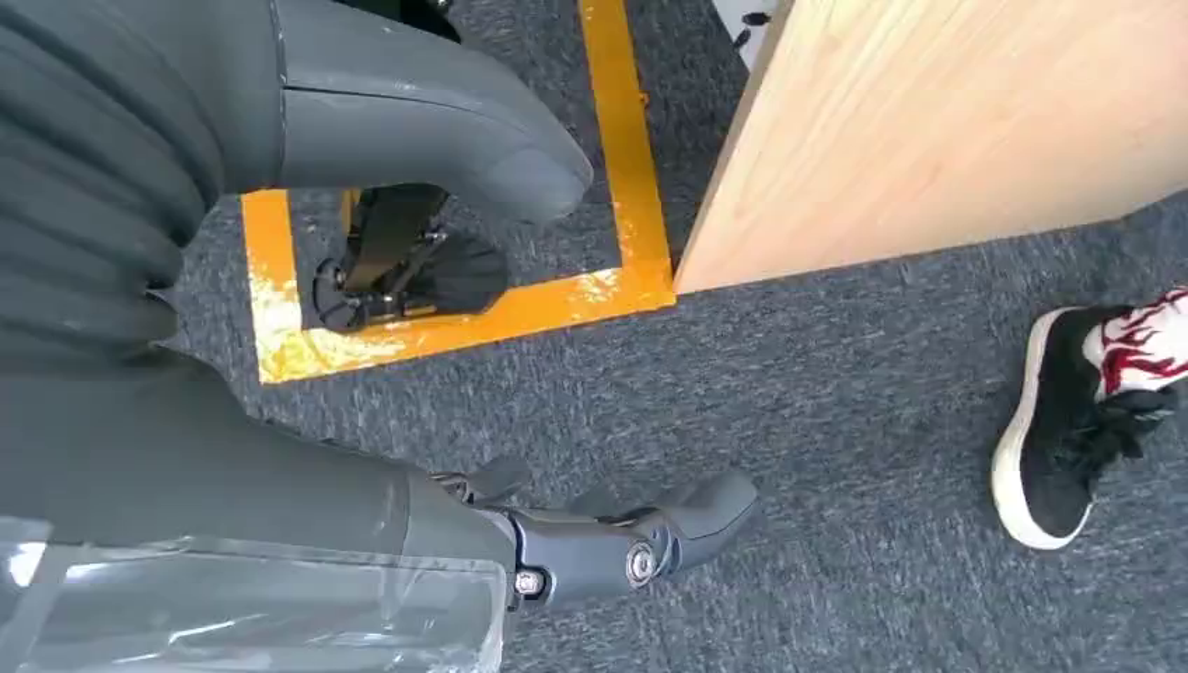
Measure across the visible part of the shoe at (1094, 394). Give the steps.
Physical span ≈ 27.4 cm
Opposite edges: (1049, 548), (1121, 308)
Apparent span = √((1121 − 1049)² + (548 − 308)²) = 251 px
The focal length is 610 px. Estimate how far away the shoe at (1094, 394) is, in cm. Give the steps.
Distance = focal length × physical span / apparent span = 610 × 27.4 / 251 = 66.6 cm
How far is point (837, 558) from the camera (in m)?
0.712
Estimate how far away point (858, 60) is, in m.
0.310
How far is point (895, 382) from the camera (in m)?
0.745
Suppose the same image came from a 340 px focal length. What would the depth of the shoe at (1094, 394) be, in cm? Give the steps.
Distance = focal length × physical span / apparent span = 340 × 27.4 / 251 = 37.1 cm
